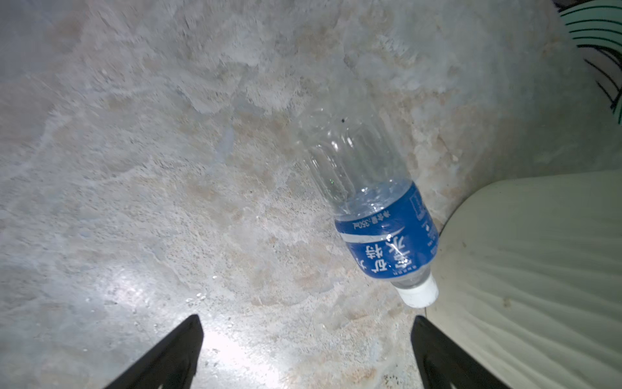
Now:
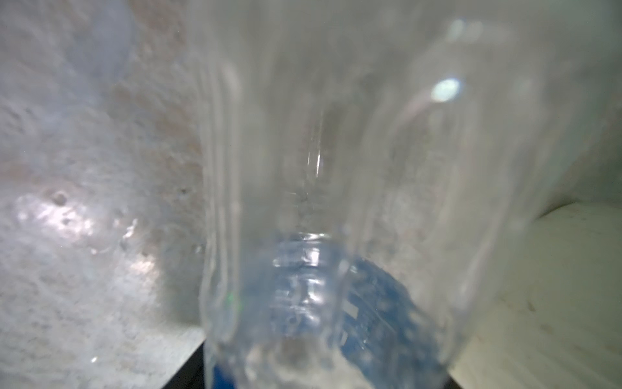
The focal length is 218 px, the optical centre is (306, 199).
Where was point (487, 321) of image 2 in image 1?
[444, 264]
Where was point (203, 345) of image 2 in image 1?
moved
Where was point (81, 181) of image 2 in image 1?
[215, 190]
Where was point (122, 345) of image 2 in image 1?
[225, 271]
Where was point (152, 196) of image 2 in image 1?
[239, 194]
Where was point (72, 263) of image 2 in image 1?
[209, 225]
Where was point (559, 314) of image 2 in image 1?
[477, 242]
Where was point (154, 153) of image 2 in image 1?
[240, 177]
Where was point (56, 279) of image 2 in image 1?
[203, 233]
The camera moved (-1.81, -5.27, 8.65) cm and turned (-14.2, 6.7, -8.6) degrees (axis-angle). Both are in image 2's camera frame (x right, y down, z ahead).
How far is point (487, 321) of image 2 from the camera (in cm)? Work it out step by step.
In image 1: (444, 264)
Lens distortion: small, but non-square pixels can throw off triangulation
Depth ≈ 13.9 cm
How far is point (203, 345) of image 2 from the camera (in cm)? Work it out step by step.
In image 1: it moved, so can't triangulate
Depth ≈ 7.4 cm
